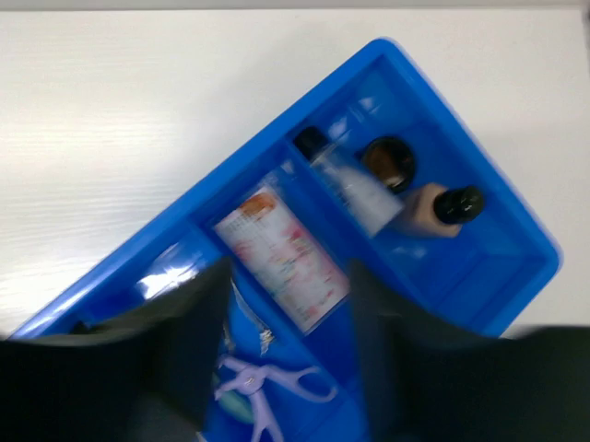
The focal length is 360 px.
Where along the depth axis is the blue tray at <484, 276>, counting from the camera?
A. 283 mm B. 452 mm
A

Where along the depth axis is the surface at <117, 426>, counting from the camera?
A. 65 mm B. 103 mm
A

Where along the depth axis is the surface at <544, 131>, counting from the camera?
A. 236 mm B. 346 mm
B

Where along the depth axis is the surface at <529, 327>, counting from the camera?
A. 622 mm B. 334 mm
B

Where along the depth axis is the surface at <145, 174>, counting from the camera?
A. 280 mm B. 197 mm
A

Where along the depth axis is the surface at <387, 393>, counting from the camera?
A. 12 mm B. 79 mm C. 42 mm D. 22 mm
B

